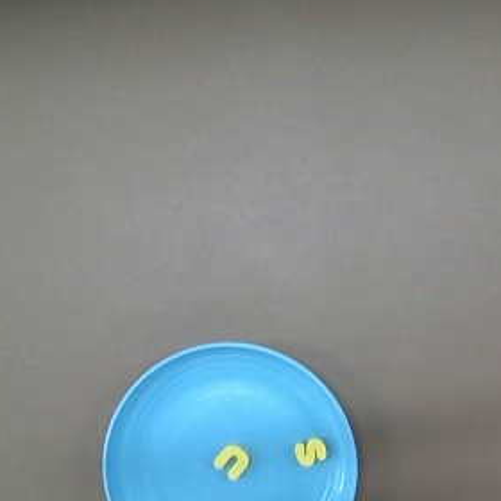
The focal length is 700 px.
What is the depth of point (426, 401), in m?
0.556
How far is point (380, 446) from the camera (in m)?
0.558
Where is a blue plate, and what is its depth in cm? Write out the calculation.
Location: (215, 396)
Edge pixels: (104, 468), (356, 468)
Apparent size = 356 - 104 = 252 px
True size ~ 19.6 cm
Distance = focal length * true size / apparent size = 700 * 19.6 / 252 = 54.4 cm
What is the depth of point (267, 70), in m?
0.539
